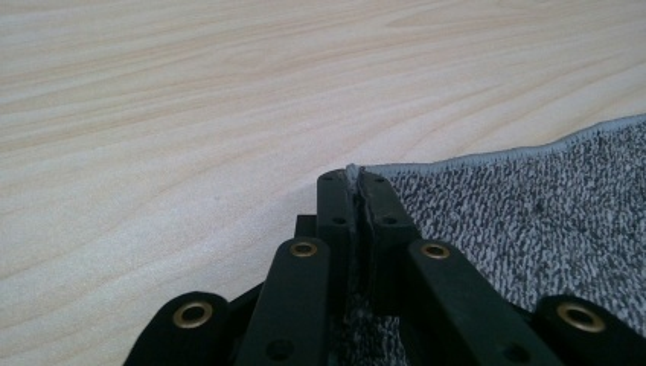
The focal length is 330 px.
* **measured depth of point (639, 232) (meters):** 0.101
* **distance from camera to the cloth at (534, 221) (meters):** 0.102
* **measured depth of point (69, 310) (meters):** 0.095
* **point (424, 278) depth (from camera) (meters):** 0.065
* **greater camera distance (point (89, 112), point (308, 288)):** point (89, 112)
